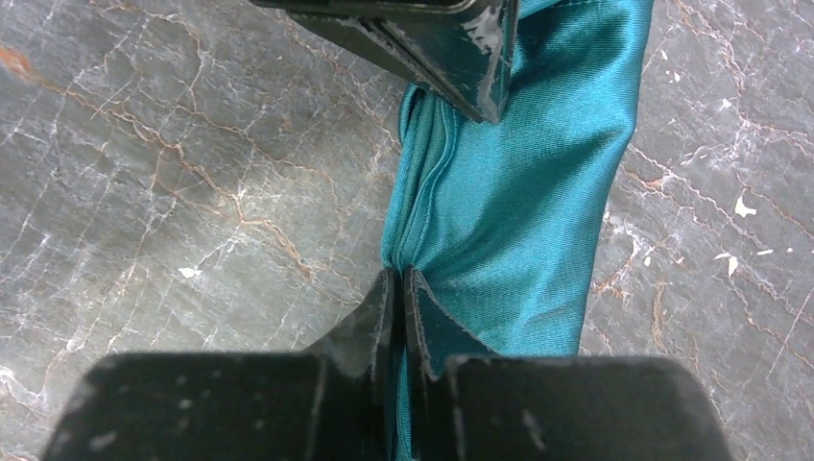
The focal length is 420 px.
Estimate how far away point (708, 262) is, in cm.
17.8
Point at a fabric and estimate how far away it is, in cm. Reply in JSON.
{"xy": [492, 223], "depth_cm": 15.8}
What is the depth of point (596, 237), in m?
0.161
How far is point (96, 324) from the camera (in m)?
0.139
